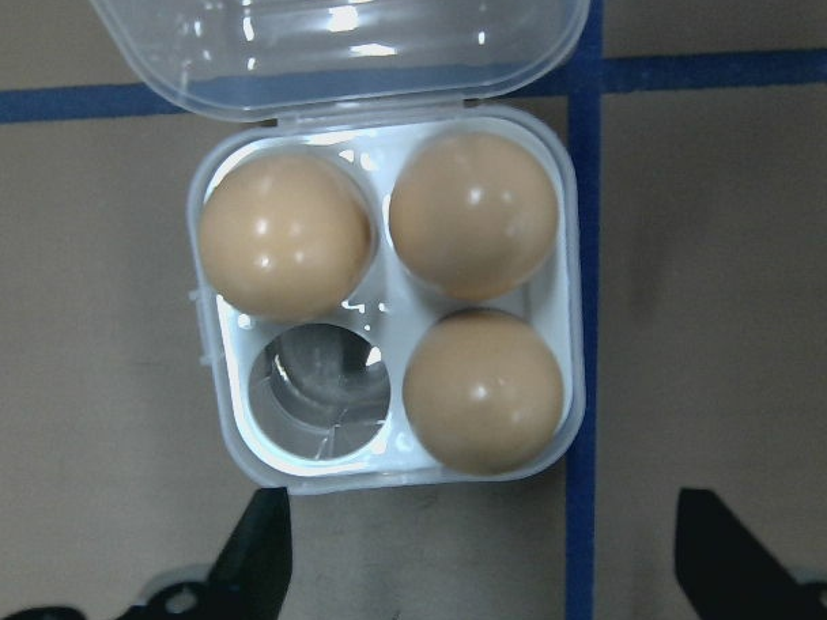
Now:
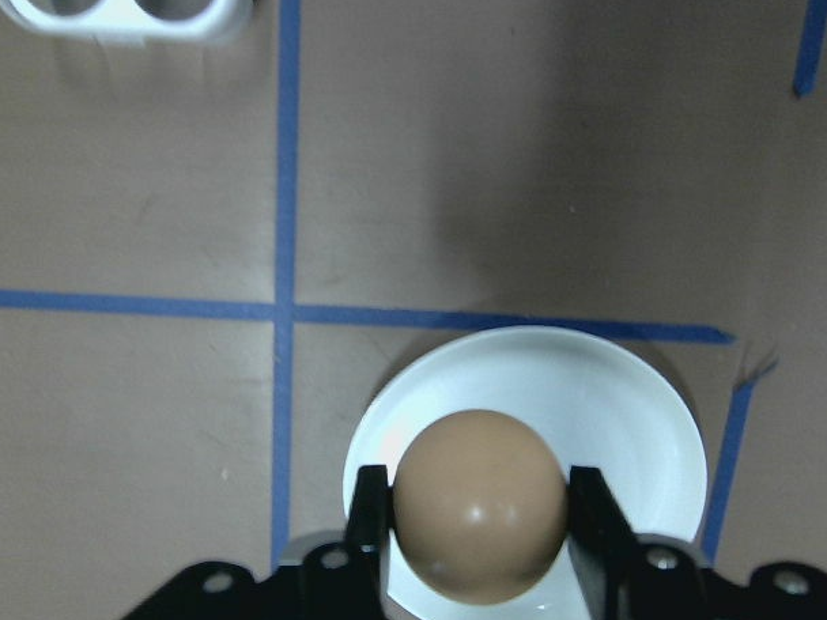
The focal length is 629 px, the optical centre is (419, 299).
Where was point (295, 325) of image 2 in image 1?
out of view
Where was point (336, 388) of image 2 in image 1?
out of view
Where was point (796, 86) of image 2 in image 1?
out of view
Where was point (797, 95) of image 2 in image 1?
out of view
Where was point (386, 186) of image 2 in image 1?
out of view
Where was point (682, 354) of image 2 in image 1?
out of view
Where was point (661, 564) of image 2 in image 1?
on the gripper
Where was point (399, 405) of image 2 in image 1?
out of view
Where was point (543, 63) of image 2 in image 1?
out of view
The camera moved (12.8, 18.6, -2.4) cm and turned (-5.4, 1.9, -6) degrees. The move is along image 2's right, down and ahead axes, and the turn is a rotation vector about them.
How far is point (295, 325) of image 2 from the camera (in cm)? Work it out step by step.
Match in image 1: out of view, so can't triangulate
Depth by eye ≈ 29.2 cm
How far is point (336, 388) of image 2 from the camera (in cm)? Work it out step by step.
Match in image 1: out of view, so can't triangulate
Depth by eye ≈ 30.1 cm
